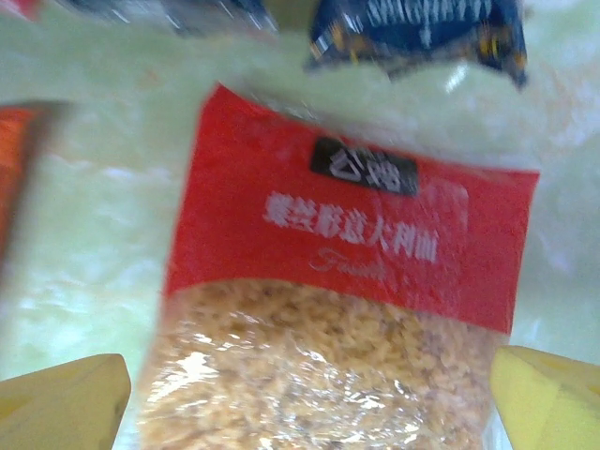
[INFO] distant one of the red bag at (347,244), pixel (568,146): Pixel (568,146)
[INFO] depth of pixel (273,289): 15 cm
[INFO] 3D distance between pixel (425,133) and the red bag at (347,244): 10 cm
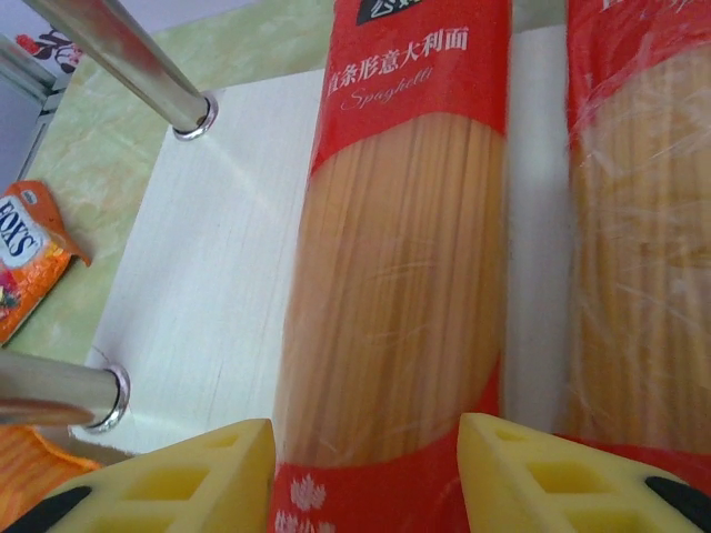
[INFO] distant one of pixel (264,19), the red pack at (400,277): Pixel (264,19)
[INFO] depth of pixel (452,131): 15 cm
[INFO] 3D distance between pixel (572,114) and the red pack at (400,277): 8 cm
